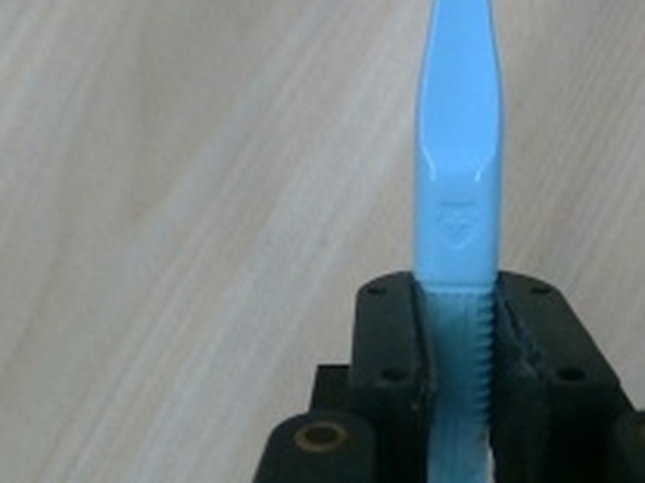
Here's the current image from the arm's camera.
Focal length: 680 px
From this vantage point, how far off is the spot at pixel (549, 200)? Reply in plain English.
From the lens, the spot at pixel (549, 200) is about 0.158 m away.
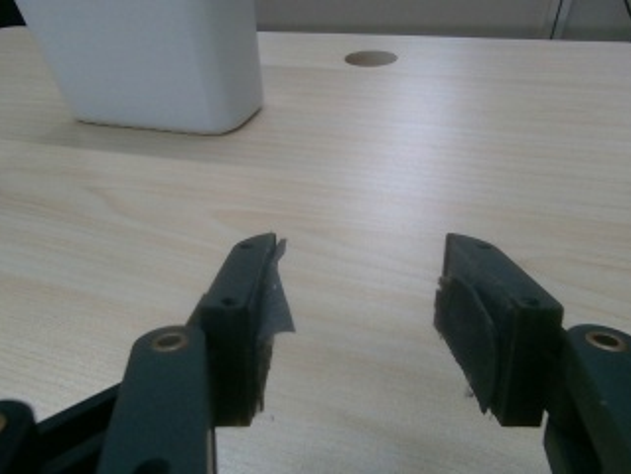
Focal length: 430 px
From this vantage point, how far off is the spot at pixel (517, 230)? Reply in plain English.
From the lens, the spot at pixel (517, 230) is about 0.199 m away.
